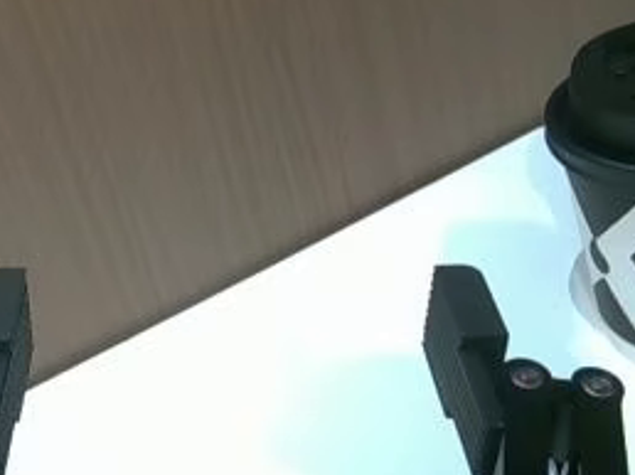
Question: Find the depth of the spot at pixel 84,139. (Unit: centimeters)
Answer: 39.5 cm

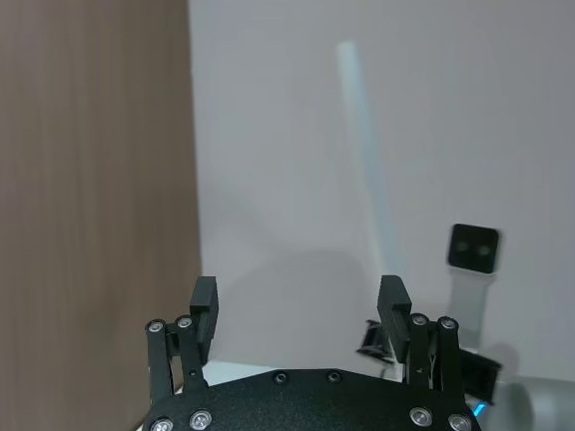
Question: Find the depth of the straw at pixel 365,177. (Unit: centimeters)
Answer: 72.2 cm

